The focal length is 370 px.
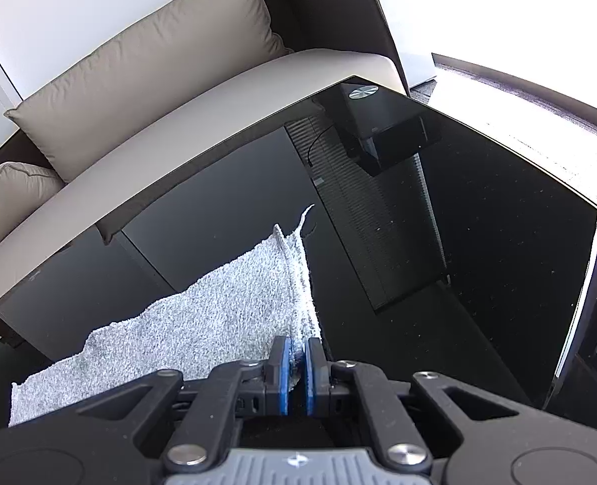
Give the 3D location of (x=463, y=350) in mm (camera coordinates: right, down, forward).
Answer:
(78, 50, 158)

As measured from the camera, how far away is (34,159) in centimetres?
112.1

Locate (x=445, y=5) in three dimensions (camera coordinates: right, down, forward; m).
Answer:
(0.567, -0.928, 1.145)

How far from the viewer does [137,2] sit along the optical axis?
1099 mm

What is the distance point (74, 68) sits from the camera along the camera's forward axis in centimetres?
96.1

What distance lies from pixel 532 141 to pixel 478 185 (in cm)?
95.9

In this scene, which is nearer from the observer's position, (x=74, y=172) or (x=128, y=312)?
(x=128, y=312)

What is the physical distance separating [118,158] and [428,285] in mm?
939

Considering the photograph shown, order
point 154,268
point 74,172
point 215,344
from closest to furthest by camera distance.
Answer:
point 215,344
point 154,268
point 74,172

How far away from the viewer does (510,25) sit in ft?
2.96

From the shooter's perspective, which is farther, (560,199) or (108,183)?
(108,183)

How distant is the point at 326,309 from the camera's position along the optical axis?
21.3cm

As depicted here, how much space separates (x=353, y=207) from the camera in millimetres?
271

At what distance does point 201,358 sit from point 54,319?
0.976 feet

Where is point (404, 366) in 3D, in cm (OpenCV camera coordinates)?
(5.1, 5.9, 16.6)

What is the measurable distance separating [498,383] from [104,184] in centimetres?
86.2

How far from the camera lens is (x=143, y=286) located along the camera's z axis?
1.043ft

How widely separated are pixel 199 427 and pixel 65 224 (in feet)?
2.70

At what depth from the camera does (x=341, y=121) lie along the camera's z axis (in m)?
0.39

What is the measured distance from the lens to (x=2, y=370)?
334mm

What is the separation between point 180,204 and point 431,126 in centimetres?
27.6

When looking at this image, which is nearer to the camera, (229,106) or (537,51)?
(229,106)

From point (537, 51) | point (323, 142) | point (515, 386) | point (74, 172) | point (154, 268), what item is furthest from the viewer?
point (74, 172)
